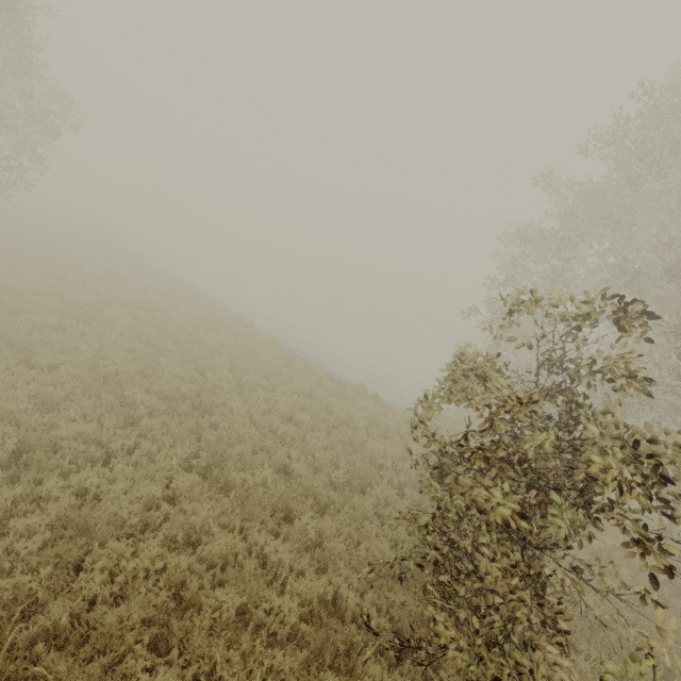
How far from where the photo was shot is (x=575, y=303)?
11.5 feet

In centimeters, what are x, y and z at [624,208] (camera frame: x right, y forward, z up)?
(1054, 1266, 492)

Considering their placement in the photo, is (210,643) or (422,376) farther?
(422,376)

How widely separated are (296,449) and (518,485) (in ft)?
21.0

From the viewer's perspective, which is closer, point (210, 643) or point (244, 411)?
point (210, 643)

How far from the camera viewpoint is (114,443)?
278 inches

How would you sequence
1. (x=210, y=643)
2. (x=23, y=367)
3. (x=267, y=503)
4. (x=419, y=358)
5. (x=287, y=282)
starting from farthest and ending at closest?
(x=287, y=282), (x=419, y=358), (x=23, y=367), (x=267, y=503), (x=210, y=643)

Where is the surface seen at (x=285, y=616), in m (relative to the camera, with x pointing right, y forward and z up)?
(-0.83, 5.13, -4.16)

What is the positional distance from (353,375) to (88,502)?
13.2m

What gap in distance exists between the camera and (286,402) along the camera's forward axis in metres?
11.6

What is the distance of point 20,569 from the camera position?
14.9 feet

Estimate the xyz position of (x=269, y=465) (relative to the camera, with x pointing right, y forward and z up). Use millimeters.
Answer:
(-1784, 8586, -3153)

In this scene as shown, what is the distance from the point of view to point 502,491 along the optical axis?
3492 mm

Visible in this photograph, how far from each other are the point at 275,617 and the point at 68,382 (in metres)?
7.66

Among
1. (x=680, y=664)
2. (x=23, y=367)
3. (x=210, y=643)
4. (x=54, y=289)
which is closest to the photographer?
(x=680, y=664)

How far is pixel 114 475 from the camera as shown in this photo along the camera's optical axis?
6520mm

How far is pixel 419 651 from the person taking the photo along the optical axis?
4469 millimetres

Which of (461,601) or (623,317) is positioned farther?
(461,601)

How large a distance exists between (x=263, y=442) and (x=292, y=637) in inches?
176

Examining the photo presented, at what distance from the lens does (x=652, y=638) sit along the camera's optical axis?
2.55 meters

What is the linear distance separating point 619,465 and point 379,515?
6.59 meters

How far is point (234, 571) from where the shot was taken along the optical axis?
5.42m
